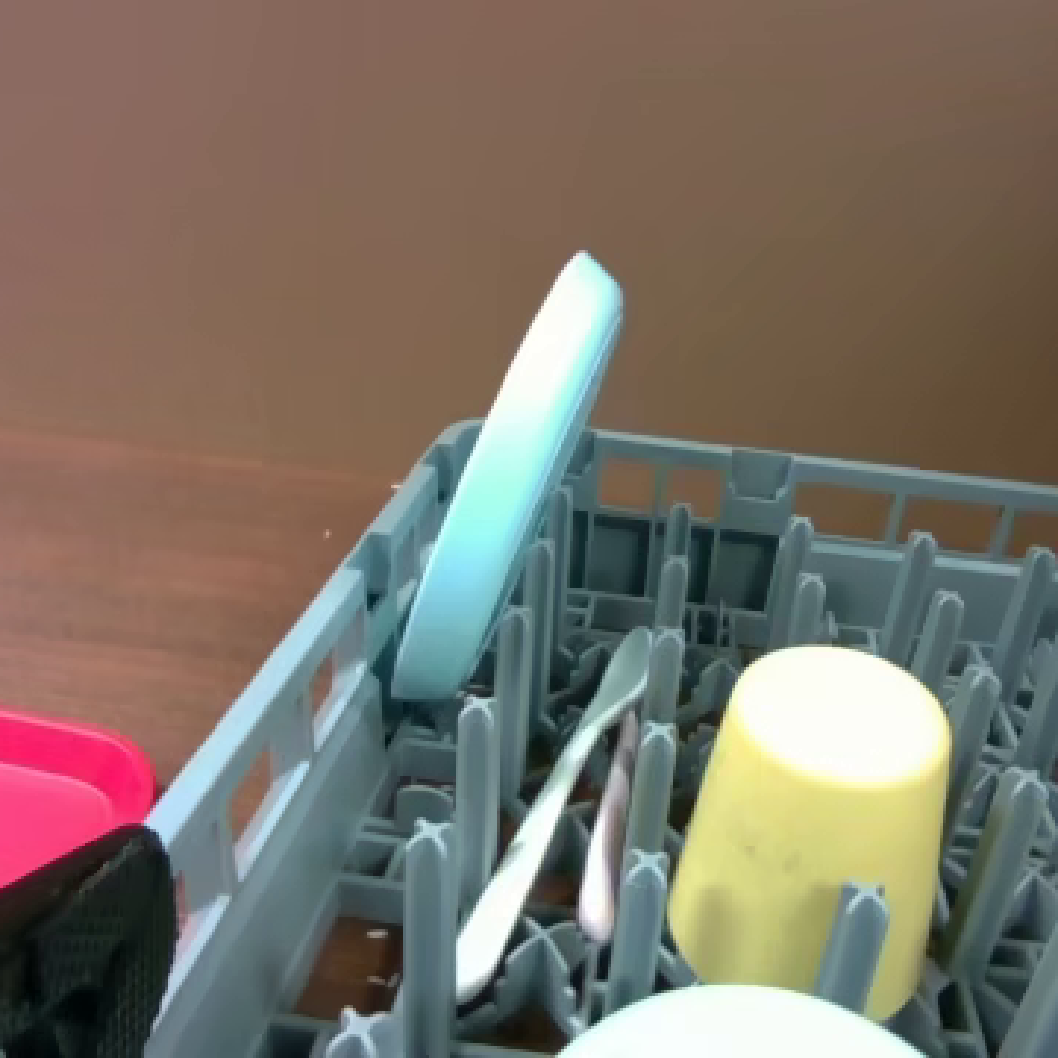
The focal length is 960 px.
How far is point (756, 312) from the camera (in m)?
0.566
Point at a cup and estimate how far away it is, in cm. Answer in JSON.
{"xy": [818, 818], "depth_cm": 22.8}
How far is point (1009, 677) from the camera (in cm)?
43.2
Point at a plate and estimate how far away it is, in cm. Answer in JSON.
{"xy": [515, 459], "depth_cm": 28.2}
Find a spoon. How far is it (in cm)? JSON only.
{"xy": [483, 938], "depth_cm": 26.8}
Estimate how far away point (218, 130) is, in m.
0.554
